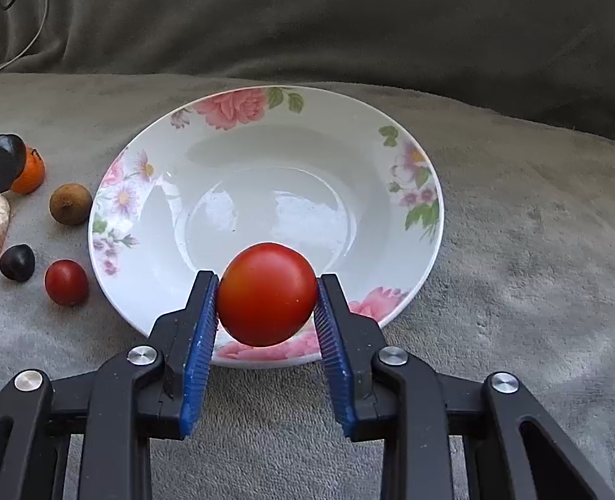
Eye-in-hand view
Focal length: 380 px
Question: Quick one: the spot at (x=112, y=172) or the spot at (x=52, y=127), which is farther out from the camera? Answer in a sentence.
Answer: It would be the spot at (x=52, y=127).

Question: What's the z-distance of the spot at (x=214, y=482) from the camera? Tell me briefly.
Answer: 0.131 m from the camera.

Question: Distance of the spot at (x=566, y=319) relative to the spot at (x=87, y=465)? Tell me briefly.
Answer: About 0.212 m apart.

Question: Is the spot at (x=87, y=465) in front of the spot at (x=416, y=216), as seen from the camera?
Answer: Yes

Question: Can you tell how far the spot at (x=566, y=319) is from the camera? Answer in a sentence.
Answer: The spot at (x=566, y=319) sits about 0.169 m away.

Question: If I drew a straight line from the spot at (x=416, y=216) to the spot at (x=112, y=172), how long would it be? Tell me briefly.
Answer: Somewhere around 0.165 m.

